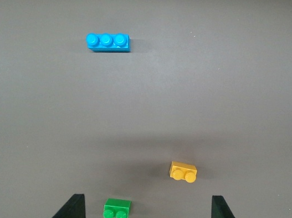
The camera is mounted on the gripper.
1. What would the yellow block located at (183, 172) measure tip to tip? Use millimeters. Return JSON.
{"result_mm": 66}
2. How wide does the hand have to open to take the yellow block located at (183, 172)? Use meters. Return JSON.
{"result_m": 0.044}
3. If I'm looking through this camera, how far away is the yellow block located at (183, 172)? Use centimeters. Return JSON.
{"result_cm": 52.5}
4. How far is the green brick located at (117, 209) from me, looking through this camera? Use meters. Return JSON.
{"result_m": 0.533}
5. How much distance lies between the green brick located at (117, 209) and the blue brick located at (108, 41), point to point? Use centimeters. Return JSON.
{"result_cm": 40.3}
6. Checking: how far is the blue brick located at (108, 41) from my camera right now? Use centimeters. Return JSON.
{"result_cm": 47.8}
